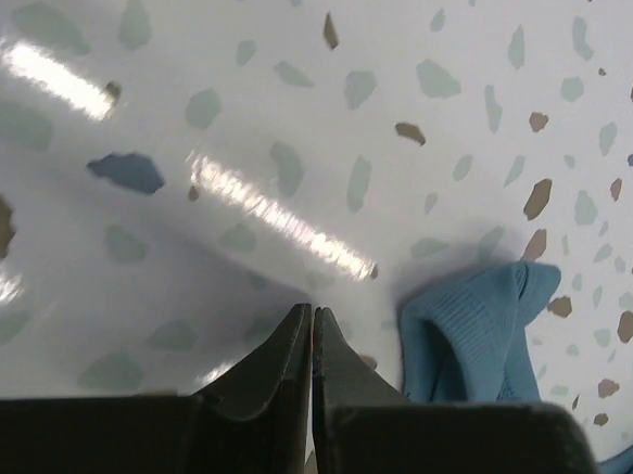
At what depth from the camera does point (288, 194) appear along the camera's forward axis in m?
0.143

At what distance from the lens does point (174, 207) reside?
131 millimetres

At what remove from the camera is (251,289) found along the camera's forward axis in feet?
0.475

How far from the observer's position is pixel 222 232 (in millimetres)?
138

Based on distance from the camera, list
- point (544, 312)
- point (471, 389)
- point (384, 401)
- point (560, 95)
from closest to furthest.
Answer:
1. point (384, 401)
2. point (471, 389)
3. point (560, 95)
4. point (544, 312)

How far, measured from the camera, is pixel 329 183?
148 millimetres

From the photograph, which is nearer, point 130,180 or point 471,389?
point 130,180

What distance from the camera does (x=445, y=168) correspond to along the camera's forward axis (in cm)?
16.4

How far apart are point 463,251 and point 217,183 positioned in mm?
104

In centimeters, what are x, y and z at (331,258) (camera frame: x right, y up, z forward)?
(0.6, -0.8, 15.4)

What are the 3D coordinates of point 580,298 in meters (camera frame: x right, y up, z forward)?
(0.136, -0.032, 0.210)

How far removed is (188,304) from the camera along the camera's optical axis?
13.8cm

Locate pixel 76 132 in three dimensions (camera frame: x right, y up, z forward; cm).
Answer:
(-6.5, 2.8, 11.8)

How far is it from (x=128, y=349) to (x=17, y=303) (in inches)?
1.29

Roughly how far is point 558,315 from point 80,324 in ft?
0.684

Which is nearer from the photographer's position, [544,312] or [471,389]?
[471,389]

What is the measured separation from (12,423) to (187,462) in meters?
0.014

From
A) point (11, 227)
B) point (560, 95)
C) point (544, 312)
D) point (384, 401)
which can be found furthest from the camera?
point (544, 312)

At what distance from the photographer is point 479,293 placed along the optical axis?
0.152 m

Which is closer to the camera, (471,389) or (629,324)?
(471,389)

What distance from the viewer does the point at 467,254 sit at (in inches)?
6.96

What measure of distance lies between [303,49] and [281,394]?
0.107m

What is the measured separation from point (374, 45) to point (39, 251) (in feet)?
0.399
